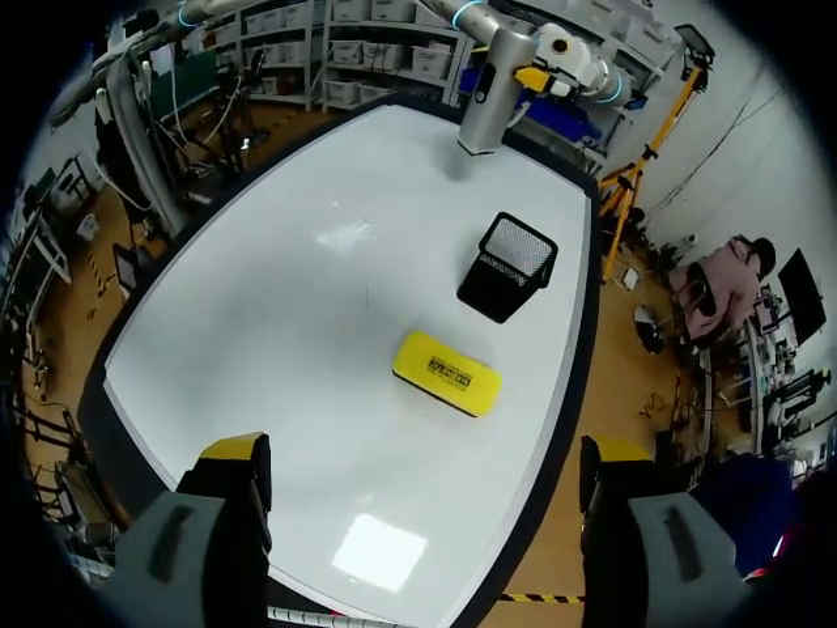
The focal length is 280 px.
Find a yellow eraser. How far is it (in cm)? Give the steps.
Pixel: (449, 376)
Opposite edges: (400, 349), (495, 400)
Size in the image = sqrt((495 - 400)^2 + (400 - 349)^2) = 108 px
Actual size ≈ 11.1 cm
Distance from the camera = focal length * actual size / size in the image = 280 * 11.1 / 108 = 28.8 cm
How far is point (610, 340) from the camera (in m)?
1.380
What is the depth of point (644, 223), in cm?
182.9
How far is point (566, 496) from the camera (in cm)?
96.6
